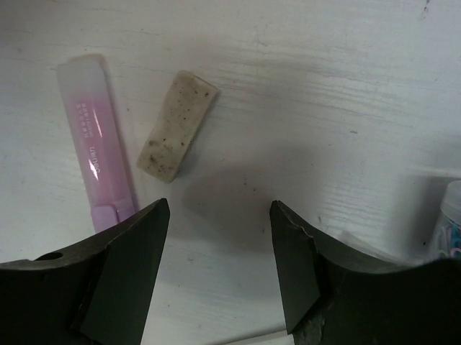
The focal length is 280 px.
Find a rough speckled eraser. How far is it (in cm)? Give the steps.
Location: (176, 126)
Endpoints: (150, 174), (200, 78)
Size in pixels = √((200 - 150)² + (174 - 78)²) = 108 px
Actual size ≈ 5.4 cm
Distance from the camera = focal length · actual size / size in pixels = 280 · 5.4 / 108 = 14.0 cm
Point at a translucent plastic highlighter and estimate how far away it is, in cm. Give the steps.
Location: (97, 144)
Endpoints: (75, 148), (119, 137)
Size in pixels = √((119 - 75)² + (148 - 137)²) = 45 px
Actual size ≈ 2.5 cm
Distance from the camera = focal length · actual size / size in pixels = 280 · 2.5 / 45 = 15.6 cm
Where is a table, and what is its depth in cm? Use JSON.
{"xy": [324, 86], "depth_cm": 13.0}
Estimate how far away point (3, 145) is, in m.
0.166
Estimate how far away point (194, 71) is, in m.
0.137
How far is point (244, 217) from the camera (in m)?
0.153
